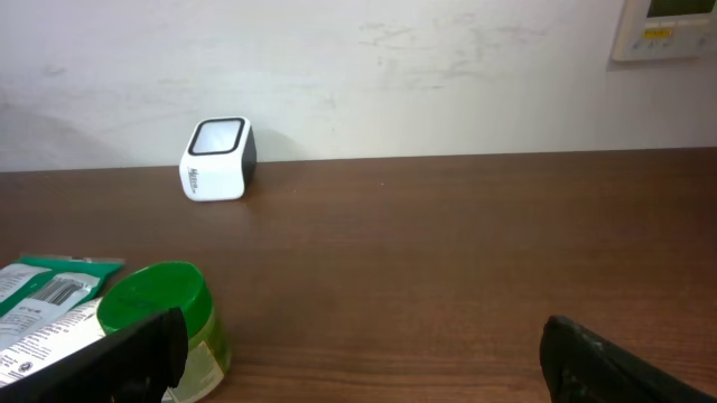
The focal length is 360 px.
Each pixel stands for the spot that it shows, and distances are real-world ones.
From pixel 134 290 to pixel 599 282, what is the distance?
39.0 cm

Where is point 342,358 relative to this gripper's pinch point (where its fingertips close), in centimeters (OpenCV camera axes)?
(-1.0, 9.1, 19.2)

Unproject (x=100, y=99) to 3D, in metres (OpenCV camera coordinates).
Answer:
(-0.440, -0.175, 0.621)

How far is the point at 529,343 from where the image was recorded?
287 mm

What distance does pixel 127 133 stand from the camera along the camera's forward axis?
65.0 cm

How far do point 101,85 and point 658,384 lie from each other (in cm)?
76.2

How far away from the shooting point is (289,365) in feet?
0.936

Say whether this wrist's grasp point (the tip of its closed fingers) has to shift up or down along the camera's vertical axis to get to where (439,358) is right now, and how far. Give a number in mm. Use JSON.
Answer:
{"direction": "down", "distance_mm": 88}

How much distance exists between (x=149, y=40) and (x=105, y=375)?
0.636 m

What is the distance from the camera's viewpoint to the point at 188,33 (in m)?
0.557

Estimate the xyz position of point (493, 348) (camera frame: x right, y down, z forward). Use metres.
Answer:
(0.109, 0.117, 0.285)

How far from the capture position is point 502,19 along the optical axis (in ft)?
1.694

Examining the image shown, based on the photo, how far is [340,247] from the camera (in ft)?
1.360

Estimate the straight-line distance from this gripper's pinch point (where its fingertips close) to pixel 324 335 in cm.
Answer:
22.9

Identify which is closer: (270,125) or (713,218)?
(713,218)

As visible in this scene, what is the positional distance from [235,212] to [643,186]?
557 millimetres

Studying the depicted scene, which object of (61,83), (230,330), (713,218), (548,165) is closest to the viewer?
(230,330)

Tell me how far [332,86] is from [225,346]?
0.430 meters

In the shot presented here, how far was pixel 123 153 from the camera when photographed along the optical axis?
67.2cm

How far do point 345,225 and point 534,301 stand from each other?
0.736ft

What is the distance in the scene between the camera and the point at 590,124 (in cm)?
58.3

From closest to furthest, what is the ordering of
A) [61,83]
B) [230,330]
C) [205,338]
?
[205,338] → [230,330] → [61,83]

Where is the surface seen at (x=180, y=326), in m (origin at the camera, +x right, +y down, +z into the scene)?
(-0.046, 0.034, 0.096)

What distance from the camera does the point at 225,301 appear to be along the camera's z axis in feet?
1.154

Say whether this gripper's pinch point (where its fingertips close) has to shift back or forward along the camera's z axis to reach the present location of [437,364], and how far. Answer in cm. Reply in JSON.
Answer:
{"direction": "forward", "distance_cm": 18.2}

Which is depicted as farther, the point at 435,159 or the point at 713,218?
the point at 435,159

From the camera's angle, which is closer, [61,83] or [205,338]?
[205,338]
